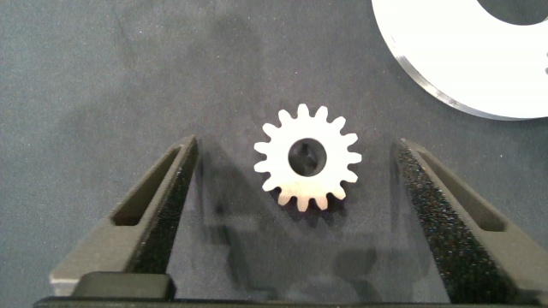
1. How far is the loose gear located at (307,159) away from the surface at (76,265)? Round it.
10 cm
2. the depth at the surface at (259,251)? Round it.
13 cm
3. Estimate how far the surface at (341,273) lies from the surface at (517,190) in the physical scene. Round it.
10 cm
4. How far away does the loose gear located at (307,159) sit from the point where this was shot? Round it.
13 cm
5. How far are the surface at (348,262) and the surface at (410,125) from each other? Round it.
7 cm
